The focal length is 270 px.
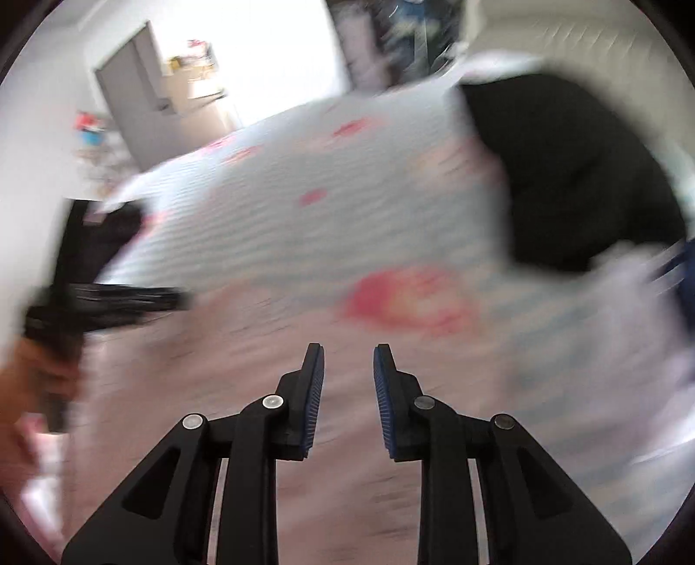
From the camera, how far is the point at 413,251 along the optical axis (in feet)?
0.752

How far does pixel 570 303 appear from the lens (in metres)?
0.145

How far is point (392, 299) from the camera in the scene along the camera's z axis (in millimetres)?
200

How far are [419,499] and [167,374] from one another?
0.225 m

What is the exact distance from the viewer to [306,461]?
0.131 m

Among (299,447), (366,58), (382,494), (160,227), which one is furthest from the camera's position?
(366,58)

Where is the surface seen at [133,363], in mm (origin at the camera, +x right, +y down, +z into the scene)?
(-231, 88, 214)

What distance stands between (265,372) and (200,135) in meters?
2.120

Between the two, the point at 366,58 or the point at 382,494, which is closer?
the point at 382,494

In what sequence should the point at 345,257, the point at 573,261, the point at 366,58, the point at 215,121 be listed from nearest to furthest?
the point at 573,261
the point at 345,257
the point at 366,58
the point at 215,121

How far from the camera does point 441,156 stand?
0.333 meters

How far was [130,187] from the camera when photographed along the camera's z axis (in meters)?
0.846

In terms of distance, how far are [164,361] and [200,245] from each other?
0.632ft

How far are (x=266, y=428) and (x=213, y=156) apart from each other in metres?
0.911

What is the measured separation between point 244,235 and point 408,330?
24.4 cm

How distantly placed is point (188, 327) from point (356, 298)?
0.171m

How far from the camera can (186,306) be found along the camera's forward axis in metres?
0.257

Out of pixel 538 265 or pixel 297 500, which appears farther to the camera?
pixel 538 265

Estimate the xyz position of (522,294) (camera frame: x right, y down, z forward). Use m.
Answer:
(0.133, 0.008, 0.169)

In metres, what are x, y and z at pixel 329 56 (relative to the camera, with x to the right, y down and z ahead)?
(-0.102, -1.399, 1.207)

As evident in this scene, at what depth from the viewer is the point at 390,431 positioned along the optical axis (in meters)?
0.071

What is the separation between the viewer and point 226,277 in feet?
0.893

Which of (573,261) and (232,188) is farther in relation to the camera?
(232,188)
